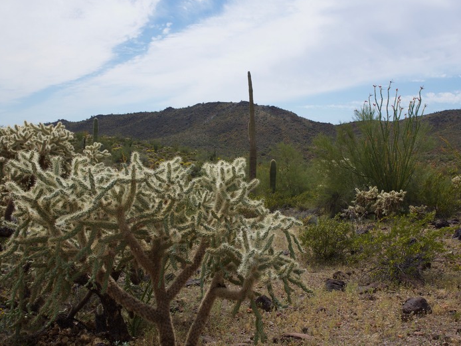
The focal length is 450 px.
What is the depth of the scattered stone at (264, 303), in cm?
578.5
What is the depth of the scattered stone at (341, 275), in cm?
715.6
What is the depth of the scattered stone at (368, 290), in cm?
634.8
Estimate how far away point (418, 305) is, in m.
5.367
